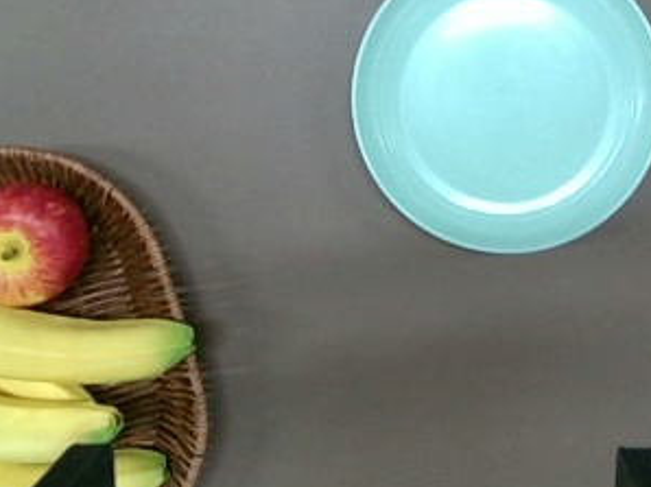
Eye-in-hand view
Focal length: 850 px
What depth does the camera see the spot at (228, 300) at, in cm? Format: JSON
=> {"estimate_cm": 58.1}
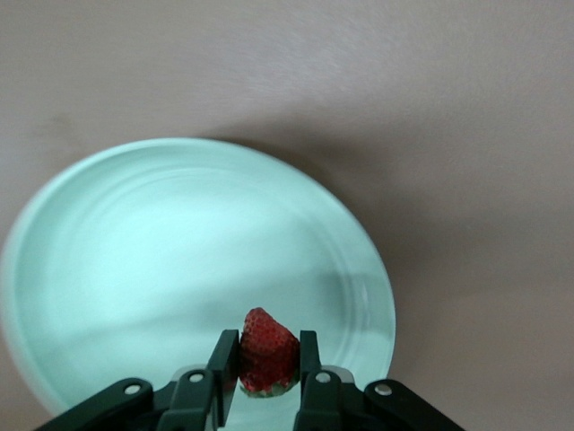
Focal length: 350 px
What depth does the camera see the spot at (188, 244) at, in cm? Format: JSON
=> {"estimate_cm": 18.6}
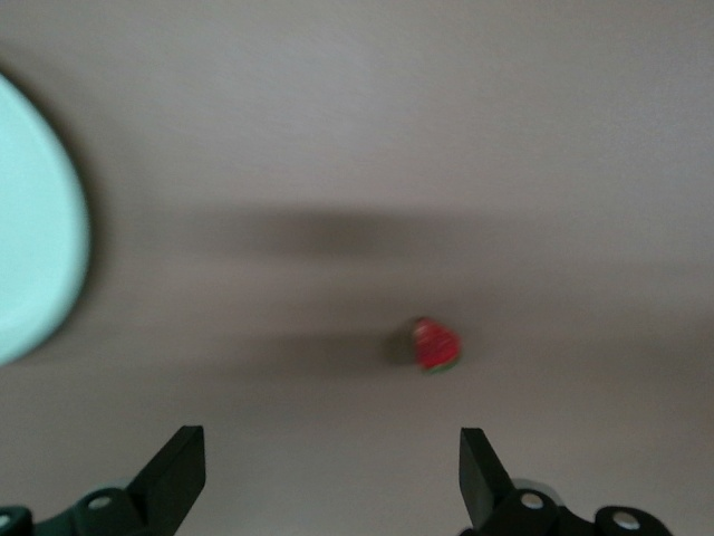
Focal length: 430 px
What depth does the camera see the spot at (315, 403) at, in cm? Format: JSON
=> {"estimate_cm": 31.3}
